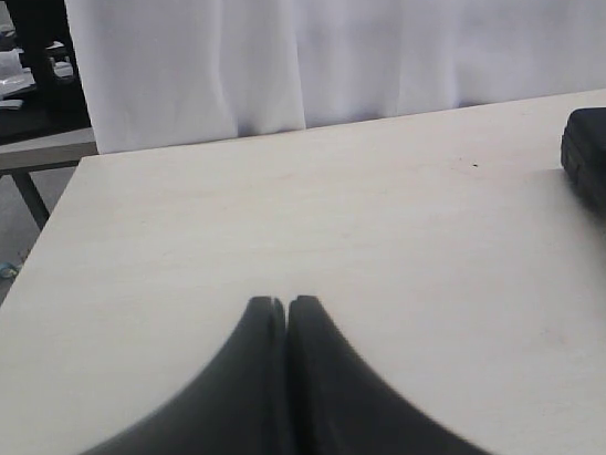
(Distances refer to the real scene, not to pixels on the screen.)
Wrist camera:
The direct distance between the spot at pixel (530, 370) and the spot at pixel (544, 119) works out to 39.5 cm.
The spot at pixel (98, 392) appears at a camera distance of 35.7 cm.
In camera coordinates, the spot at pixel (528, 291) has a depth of 39.9 cm.
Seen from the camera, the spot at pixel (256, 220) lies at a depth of 51.4 cm.
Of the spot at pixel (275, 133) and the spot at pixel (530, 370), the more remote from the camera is the spot at pixel (275, 133).
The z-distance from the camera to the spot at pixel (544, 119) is 64.2 cm.
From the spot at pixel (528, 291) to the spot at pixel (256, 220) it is 24.2 cm.
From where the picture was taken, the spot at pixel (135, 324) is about 40.8 cm away.
